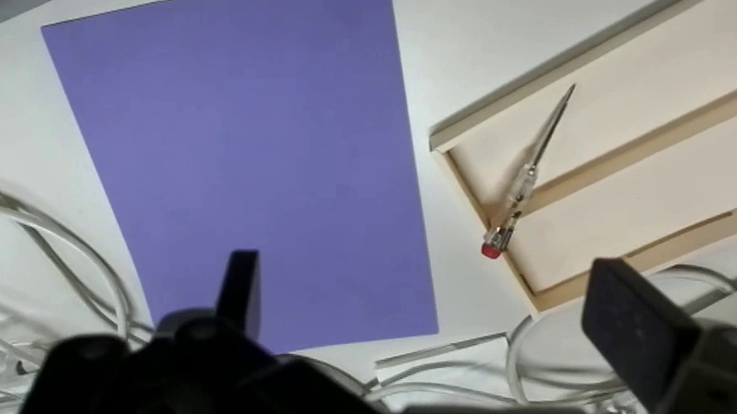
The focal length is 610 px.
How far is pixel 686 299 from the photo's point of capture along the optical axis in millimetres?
541

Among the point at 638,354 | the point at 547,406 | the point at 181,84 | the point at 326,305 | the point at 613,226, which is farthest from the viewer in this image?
the point at 547,406

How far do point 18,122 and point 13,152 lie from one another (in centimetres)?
2.9

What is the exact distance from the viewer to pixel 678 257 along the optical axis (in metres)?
0.498

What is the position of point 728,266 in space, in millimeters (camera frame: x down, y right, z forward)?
(48, 292, 527)

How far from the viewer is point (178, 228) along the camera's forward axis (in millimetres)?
515

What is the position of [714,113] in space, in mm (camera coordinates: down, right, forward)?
(-68, 247, 462)

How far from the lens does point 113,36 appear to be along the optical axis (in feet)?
1.432

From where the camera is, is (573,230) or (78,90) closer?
(78,90)

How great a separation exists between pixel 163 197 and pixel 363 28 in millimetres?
217

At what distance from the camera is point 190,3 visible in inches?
16.77

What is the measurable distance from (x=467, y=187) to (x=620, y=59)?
0.140m

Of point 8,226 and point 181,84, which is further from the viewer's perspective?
point 8,226

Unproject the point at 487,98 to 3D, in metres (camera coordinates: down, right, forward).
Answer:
(-0.081, 0.087, 0.462)

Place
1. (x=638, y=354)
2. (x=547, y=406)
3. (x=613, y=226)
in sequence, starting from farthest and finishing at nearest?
(x=547, y=406), (x=613, y=226), (x=638, y=354)

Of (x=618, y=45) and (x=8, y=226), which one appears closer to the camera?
(x=618, y=45)

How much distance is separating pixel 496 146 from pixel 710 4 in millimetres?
163

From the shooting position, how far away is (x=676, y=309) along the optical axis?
0.135 m

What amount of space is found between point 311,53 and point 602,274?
0.330m

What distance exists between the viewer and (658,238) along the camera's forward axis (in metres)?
0.513

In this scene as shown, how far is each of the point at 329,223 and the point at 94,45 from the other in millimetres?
231

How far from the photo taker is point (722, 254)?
0.522m

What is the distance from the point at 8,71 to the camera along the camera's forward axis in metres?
0.449
